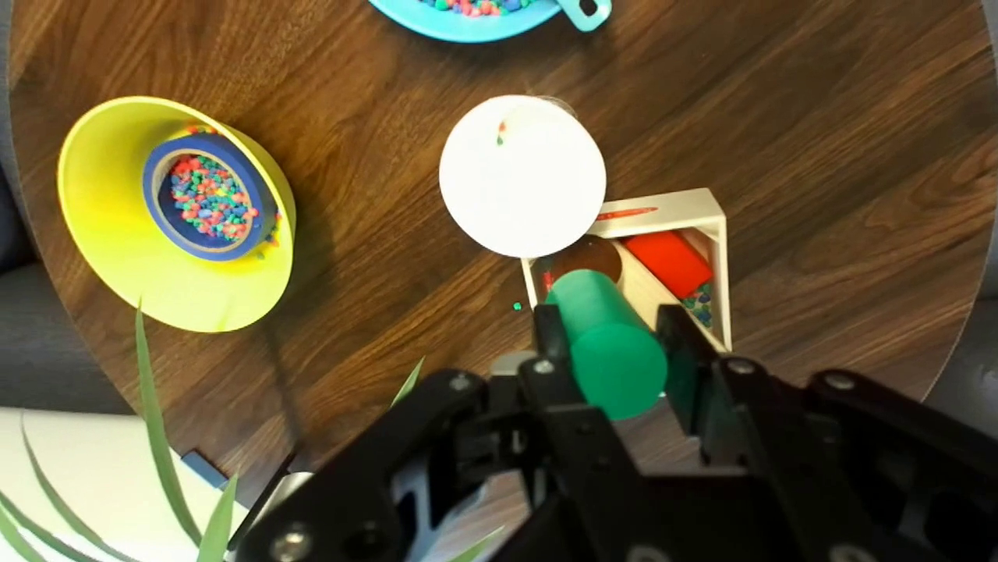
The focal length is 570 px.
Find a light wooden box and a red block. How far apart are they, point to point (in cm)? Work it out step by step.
Light wooden box: pixel (684, 211), depth ≈ 36.9 cm
Red block: pixel (663, 250), depth ≈ 39.5 cm
Gap across the image ≈ 2.4 cm
Depth gap = 39.5 - 36.9 = 2.6 cm
Distance = √(gap across the image² + depth gap²) = √(2.4² + 2.6²) = 3.5 cm
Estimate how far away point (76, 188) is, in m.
0.414
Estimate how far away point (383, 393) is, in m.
0.533
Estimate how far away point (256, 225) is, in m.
0.438
